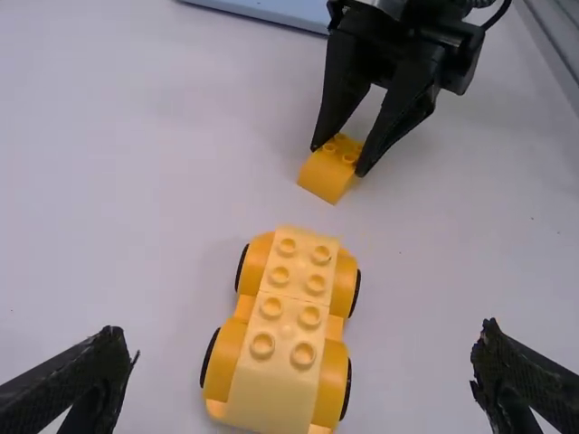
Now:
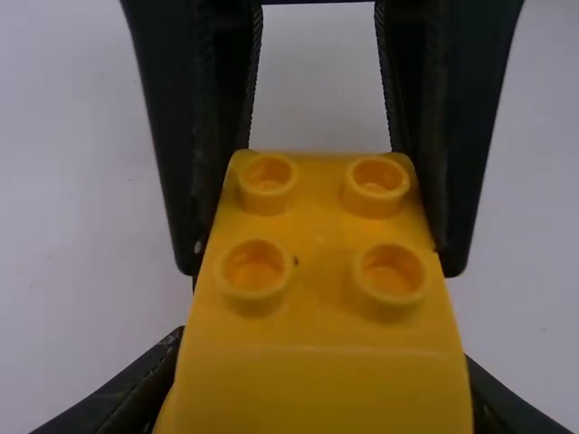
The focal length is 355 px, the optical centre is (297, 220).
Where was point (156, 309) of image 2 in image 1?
[219, 292]
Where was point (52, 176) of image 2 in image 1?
[163, 203]
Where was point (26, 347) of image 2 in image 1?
[148, 298]
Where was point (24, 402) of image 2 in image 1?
[148, 326]
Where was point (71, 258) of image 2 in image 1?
[173, 254]
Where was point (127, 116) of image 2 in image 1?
[210, 171]
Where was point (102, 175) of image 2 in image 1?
[193, 208]
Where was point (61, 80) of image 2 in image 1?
[170, 138]
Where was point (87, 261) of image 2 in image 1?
[182, 258]
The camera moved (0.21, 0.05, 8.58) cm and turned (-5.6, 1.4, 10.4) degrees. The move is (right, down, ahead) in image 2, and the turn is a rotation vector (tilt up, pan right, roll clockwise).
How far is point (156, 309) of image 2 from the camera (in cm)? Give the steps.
In image 1: (219, 292)
Lens distortion: small
With the camera's turn undone = (219, 292) rotated by (5.6, -1.4, -10.4) degrees = (222, 270)
Disparity in x = 222 − 156 = 66 px
Pixels from centre = 222 − 297 = -75 px
Depth = (focal length × move right − pixels from centre × move ahead) / disparity = (355 × 0.21 − (-75) × 8.58) / 66 = (74.55 − (-643.5)) / 66 = 718.05 / 66 = 10.9 cm
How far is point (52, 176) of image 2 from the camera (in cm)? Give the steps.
In image 1: (163, 203)
Lens distortion: small
With the camera's turn undone = (163, 203) rotated by (5.6, -1.4, -10.4) degrees = (148, 194)
Disparity in x = 148 − 52 = 96 px
Pixels from centre = 148 − 297 = -149 px
Depth = (focal length × move right − pixels from centre × move ahead) / disparity = (355 × 0.21 − (-149) × 8.58) / 96 = (74.55 − (-1278.42)) / 96 = 1352.97 / 96 = 14.1 cm
